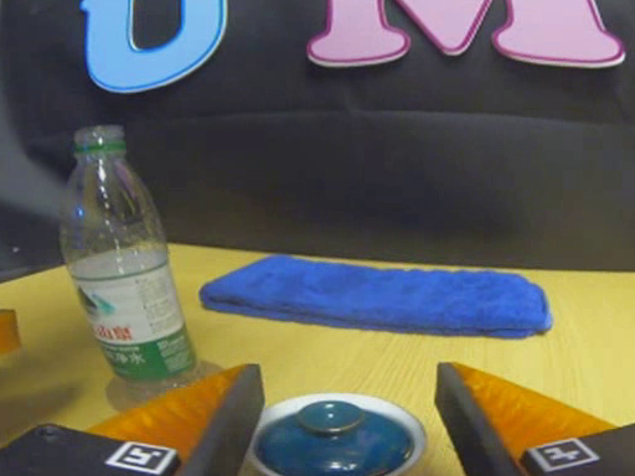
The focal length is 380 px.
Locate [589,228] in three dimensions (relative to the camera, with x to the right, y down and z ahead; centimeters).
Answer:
(34.7, -1.7, 38.5)

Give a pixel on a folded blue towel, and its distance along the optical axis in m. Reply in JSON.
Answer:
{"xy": [376, 296], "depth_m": 0.376}

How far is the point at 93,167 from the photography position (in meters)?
0.17

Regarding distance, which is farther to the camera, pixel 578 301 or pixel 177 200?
pixel 177 200

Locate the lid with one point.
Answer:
[335,440]

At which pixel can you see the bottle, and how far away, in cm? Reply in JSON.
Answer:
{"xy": [124, 269], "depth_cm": 17.9}

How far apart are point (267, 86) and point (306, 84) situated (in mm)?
58

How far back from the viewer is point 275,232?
1.837 feet

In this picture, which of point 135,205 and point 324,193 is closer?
point 135,205

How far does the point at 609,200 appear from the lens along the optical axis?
1.178ft

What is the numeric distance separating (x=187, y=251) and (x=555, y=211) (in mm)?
564

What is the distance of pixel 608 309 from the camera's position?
30.3cm

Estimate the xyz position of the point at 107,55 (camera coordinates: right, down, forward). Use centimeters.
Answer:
(-37.6, -36.4, 48.9)

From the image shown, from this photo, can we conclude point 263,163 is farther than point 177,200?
No

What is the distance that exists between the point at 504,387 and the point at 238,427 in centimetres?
9.6

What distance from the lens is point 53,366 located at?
261 millimetres

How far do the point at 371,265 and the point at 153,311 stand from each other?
0.35 m

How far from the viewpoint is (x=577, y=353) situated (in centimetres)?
24.0

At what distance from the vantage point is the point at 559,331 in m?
0.28

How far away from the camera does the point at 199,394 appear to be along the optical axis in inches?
4.75
